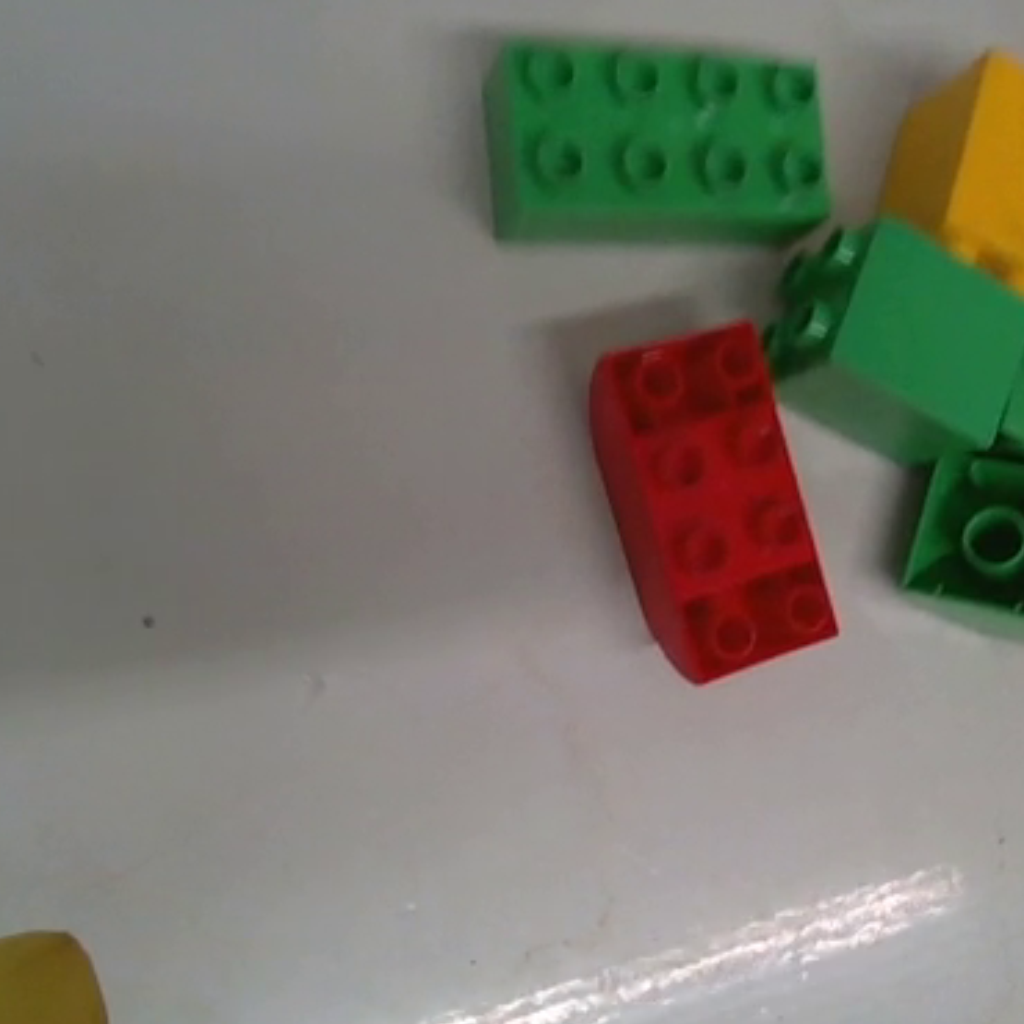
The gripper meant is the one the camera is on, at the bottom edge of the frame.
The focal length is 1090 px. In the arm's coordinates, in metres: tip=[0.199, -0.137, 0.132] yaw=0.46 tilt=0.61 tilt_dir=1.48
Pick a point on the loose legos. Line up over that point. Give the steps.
Loose legos: at (925, 336)
Going straight down, the gripper lands at: (422, 811)
Gap right in the picture: about 0.088 m
Gap up in the picture: about 0.088 m
Picture right, in the arm's axes = (cos(yaw), sin(yaw)) = (cos(0.46), sin(0.46)) = (0.896, 0.444)
Picture up, in the arm's axes = (-sin(yaw), cos(yaw)) = (-0.444, 0.896)
Move = gap right * picture right + gap up * picture up = 0.088 * (0.896, 0.444) + 0.088 * (-0.444, 0.896) = (0.040, 0.118) m
New position = tip + move = (0.199, -0.137) + (0.040, 0.118) = (0.239, -0.019) m
Length of the move = sqrt(0.040^2 + 0.118^2) = 0.125 m
Lined up already (within 0.02 m)? 0.125 >= 0.02, so no
